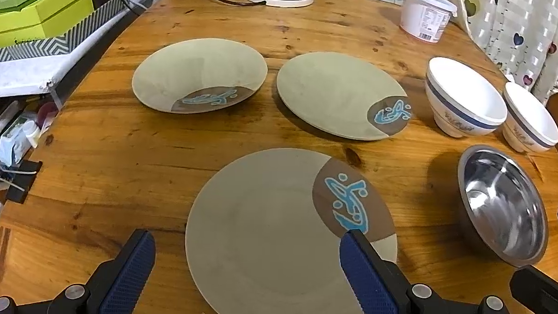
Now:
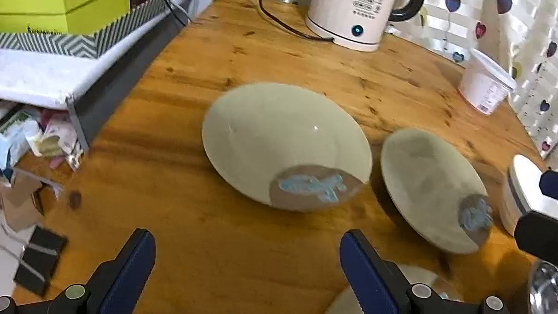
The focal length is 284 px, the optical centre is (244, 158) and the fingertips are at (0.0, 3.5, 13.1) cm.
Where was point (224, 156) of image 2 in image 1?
[149, 92]
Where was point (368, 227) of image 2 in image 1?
[265, 126]
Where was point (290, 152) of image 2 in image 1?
[201, 81]
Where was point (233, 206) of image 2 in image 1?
[156, 122]
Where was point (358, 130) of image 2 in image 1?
[260, 58]
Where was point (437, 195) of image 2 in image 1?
[344, 100]
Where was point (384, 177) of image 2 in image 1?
[279, 88]
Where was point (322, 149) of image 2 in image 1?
[227, 75]
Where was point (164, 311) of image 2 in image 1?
[96, 195]
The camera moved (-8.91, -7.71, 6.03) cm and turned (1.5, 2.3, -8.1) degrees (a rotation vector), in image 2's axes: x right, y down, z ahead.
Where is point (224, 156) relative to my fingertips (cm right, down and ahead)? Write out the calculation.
Match in image 1: (149, 92)
Lens distortion: too large to triangulate
Depth ≈ 21.9 cm
Right of the camera = (x - centre x) · depth / focal length = (224 - 244) · 21.9 / 284 = -1.5 cm
Down from the camera = (y - centre y) · depth / focal length = (156 - 158) · 21.9 / 284 = -0.2 cm
From the fingertips = (right, down, depth) - fingertips = (-1.5, -0.2, 21.9) - (0.0, 3.5, 13.1) = (-1.5, -3.7, 8.8) cm
Would closing now pinch that exact spot? no
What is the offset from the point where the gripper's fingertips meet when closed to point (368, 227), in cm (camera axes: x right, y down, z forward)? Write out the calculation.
Match in image 1: (265, 126)
Lens distortion: too large to triangulate
Depth ≈ 21.1 cm
Right of the camera ≈ 10.1 cm
Down from the camera ≈ 5.6 cm
From the fingertips = (right, down, depth) - fingertips = (10.1, 5.6, 21.1) - (0.0, 3.5, 13.1) = (10.1, 2.1, 8.0) cm
Would closing now pinch that exact spot? no
